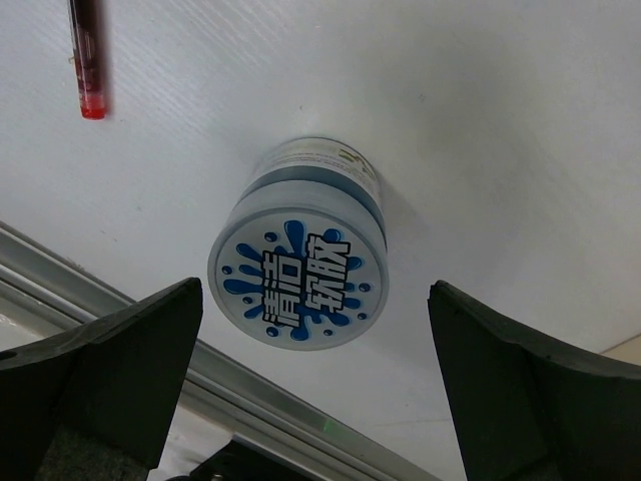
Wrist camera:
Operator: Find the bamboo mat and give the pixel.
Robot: The camera can't see the bamboo mat from here.
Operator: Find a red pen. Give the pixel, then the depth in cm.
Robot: x=88, y=55, 16.2 centimeters
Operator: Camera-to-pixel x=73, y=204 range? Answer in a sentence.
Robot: It's roughly 20.6 centimeters from the lens.
